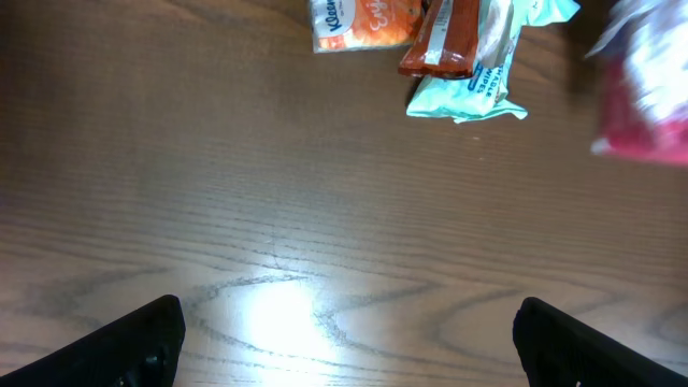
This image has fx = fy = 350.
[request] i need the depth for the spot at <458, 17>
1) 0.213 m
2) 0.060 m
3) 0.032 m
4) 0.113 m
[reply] 1) 0.213 m
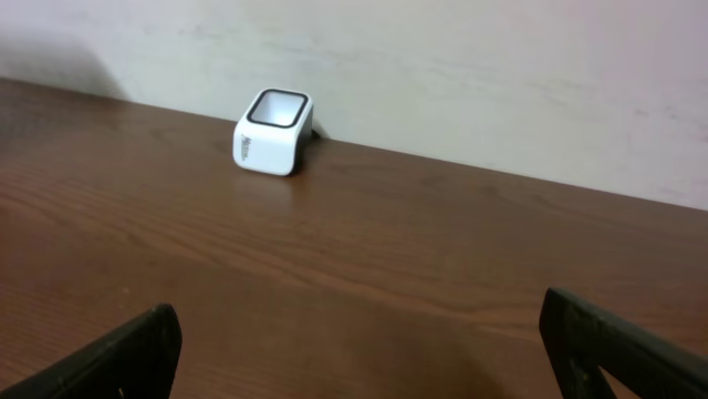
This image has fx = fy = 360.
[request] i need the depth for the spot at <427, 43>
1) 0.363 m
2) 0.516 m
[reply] 2) 0.516 m
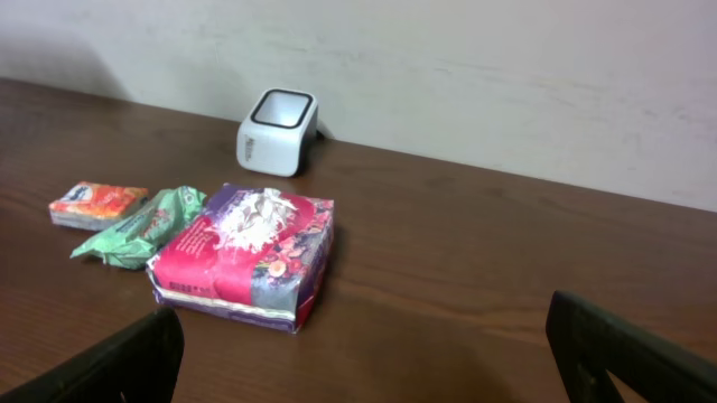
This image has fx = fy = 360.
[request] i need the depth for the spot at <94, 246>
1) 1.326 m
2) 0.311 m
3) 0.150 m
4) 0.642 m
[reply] 2) 0.311 m
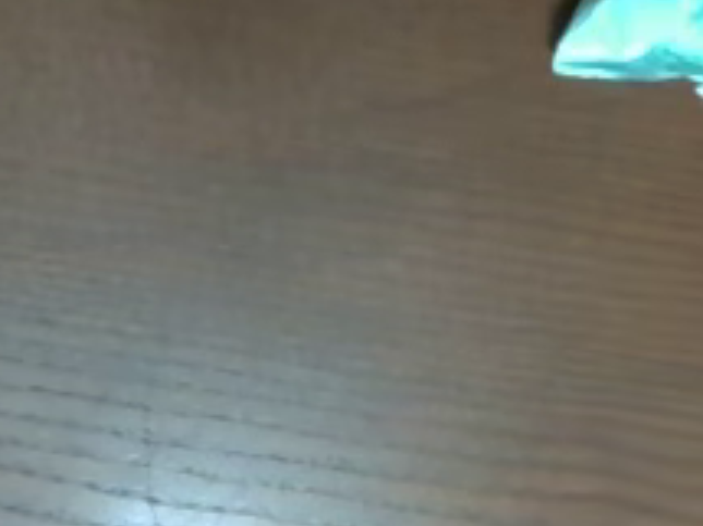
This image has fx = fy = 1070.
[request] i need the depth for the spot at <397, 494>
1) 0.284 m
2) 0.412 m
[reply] 1) 0.284 m
